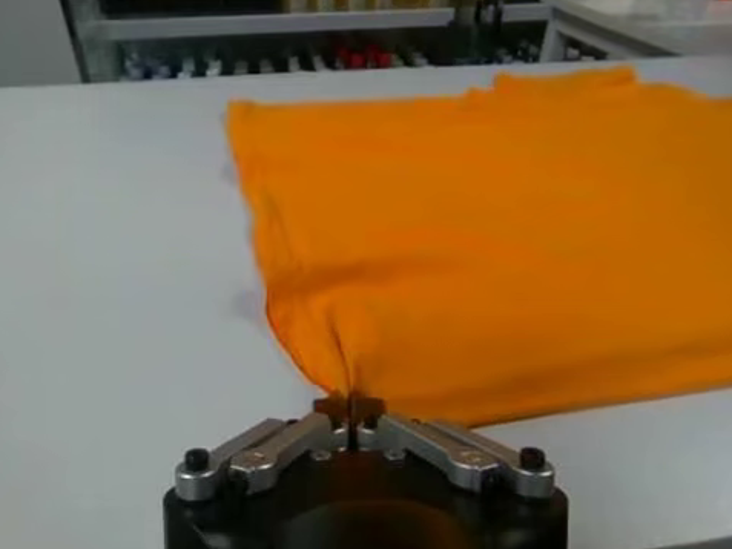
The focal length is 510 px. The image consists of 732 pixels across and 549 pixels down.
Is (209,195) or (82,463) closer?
(82,463)

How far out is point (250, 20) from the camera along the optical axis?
1178 millimetres

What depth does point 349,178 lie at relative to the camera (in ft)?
1.381

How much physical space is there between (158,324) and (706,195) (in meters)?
0.426

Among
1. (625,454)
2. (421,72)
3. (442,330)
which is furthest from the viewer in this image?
(421,72)

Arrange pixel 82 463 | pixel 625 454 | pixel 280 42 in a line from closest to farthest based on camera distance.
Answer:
pixel 82 463
pixel 625 454
pixel 280 42

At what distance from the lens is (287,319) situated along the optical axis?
0.283 meters

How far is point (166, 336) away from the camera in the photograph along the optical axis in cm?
27.5

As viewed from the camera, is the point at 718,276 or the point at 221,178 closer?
the point at 718,276

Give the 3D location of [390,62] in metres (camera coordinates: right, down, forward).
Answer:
(0.063, -0.572, 1.384)

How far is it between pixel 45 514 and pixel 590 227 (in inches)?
14.66

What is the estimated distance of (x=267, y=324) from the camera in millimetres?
287

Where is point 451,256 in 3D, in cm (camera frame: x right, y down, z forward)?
(5.5, -1.1, 34.0)

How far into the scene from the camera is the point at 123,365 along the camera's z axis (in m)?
0.256

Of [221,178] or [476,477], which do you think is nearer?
[476,477]

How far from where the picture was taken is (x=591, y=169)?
0.458 m

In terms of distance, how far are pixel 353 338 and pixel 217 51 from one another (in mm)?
1374

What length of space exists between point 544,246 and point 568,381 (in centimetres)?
11.8

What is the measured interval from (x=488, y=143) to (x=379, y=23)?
0.925 metres

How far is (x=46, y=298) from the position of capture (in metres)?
0.293

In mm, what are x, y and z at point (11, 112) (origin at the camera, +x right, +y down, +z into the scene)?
(-379, -173, 506)

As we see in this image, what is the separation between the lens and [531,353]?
27.9 cm

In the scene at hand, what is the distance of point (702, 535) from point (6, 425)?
1.003 feet
